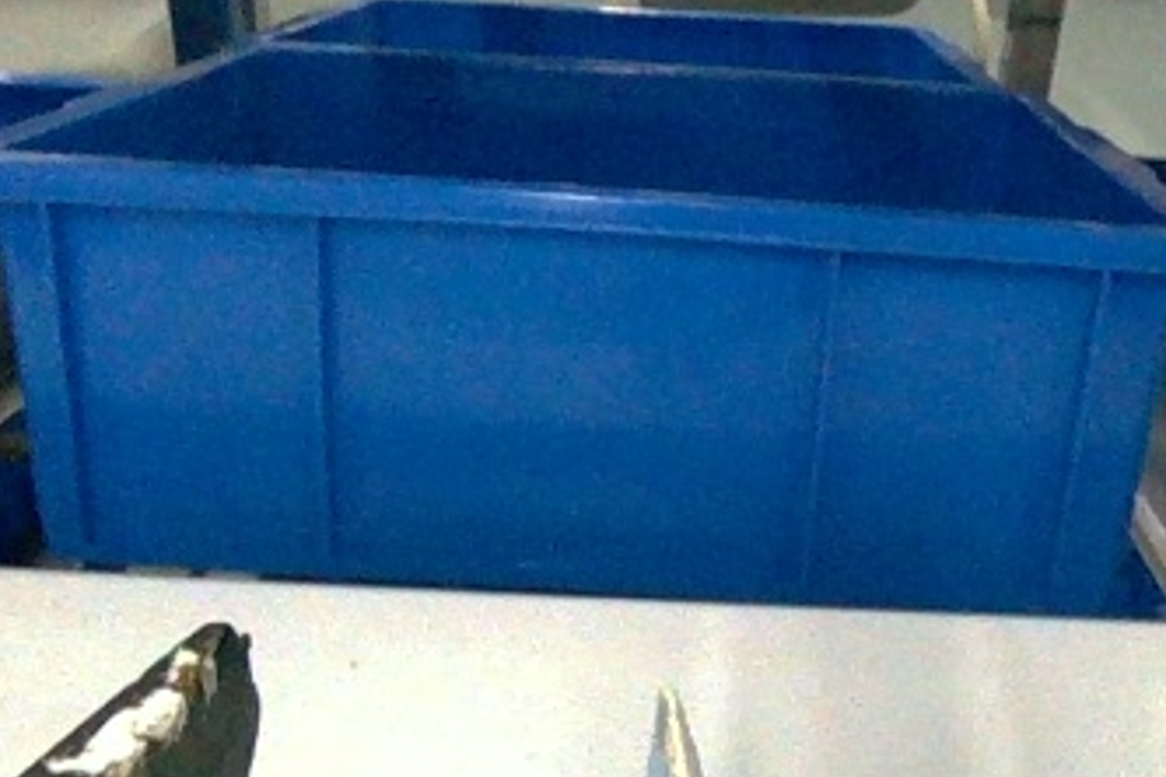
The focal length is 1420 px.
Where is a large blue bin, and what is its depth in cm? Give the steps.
Position in the image: (379, 316)
Edges: (11, 294), (1157, 362)
Apparent span = √((1157 − 11)² + (362 − 294)²) = 1148 px
Real span ≈ 42.7 cm
Distance from the camera = focal length × real span ÷ apparent span = 1420 × 42.7 ÷ 1148 = 52.8 cm
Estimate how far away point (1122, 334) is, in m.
0.525
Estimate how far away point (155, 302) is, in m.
0.519
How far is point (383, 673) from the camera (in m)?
0.456
